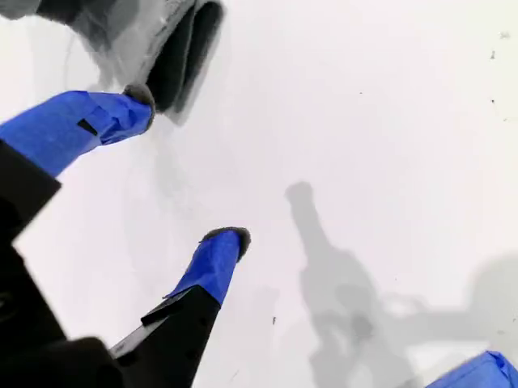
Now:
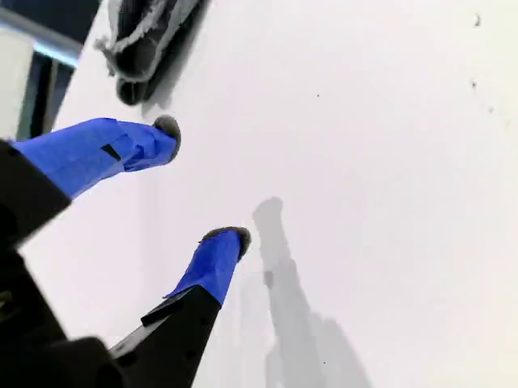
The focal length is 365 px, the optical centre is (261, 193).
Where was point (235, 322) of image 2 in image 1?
[316, 263]
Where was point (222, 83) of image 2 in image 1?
[257, 67]
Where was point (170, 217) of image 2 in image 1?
[216, 185]
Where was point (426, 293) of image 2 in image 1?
[476, 236]
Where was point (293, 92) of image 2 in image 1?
[346, 88]
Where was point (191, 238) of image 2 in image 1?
[249, 203]
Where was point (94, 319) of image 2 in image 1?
[141, 275]
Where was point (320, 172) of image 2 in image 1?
[383, 157]
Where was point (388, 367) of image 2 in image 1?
[452, 278]
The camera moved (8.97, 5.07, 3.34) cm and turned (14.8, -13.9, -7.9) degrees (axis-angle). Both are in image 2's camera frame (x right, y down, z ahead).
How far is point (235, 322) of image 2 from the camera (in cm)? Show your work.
In image 1: (316, 263)
Lens distortion: small
Corrected for the turn = (316, 263) rotated by (-14.8, 13.9, 7.9) degrees = (403, 393)
Shift in x = 403 - 235 = 168 px
Pixels from centre = 403 - 261 = 142 px
Depth = (focal length * move right - pixels from centre * move ahead) / shift = (365 * 8.97 - 142 * 3.34) / 168 = (3274.05 - 474.28) / 168 = 2799.77 / 168 = 16.7 cm
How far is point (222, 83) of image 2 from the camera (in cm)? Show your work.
In image 1: (257, 67)
Lens distortion: small
Corrected for the turn = (257, 67) rotated by (-14.8, 13.9, 7.9) degrees = (356, 170)
Shift in x = 356 - 222 = 134 px
Pixels from centre = 356 - 261 = 95 px
Depth = (focal length * move right - pixels from centre * move ahead) / shift = (365 * 8.97 - 95 * 3.34) / 134 = (3274.05 - 317.3) / 134 = 2956.75 / 134 = 22.1 cm
